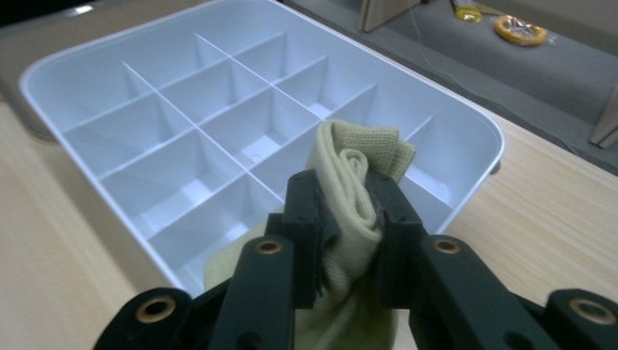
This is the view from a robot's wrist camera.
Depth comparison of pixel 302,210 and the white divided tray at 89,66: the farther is the white divided tray at 89,66.
